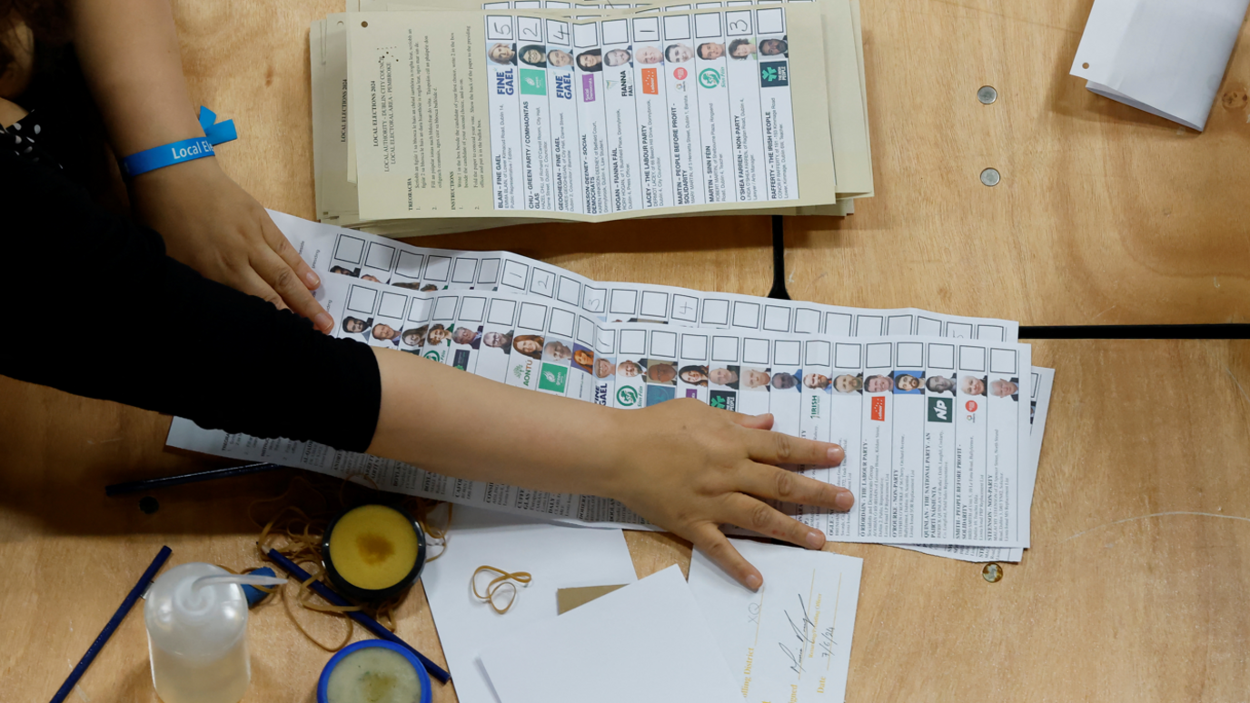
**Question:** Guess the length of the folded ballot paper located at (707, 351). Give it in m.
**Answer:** 0.613 m

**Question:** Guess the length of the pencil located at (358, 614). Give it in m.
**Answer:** 0.146 m

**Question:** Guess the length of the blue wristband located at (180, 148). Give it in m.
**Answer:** 0.086 m

